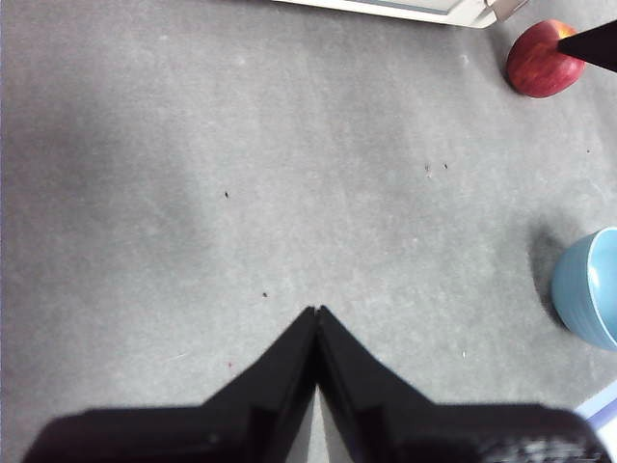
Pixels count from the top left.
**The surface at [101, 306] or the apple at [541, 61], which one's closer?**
the surface at [101, 306]

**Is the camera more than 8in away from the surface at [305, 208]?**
yep

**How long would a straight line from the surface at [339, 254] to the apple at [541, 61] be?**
305mm

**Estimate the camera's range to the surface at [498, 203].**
436mm

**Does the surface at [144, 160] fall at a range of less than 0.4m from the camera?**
yep

